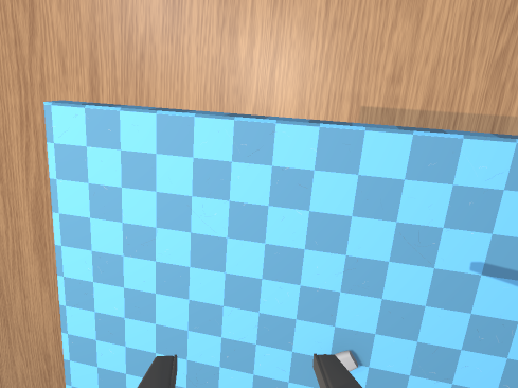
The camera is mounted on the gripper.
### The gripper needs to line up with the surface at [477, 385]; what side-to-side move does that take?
right: 18.9 centimetres

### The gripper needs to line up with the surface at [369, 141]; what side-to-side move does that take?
right: 9.7 centimetres

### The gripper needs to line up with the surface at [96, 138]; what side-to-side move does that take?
left: 10.5 centimetres

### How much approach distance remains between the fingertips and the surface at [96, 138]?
24.3 centimetres

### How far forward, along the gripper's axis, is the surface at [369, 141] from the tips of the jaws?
18.3 centimetres

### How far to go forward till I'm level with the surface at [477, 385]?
15.6 centimetres

